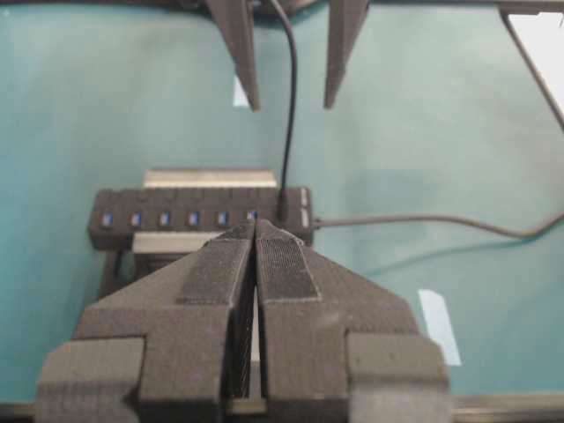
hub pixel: (195,217)
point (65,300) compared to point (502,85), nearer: Point (65,300).
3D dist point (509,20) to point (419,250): 40 centimetres.
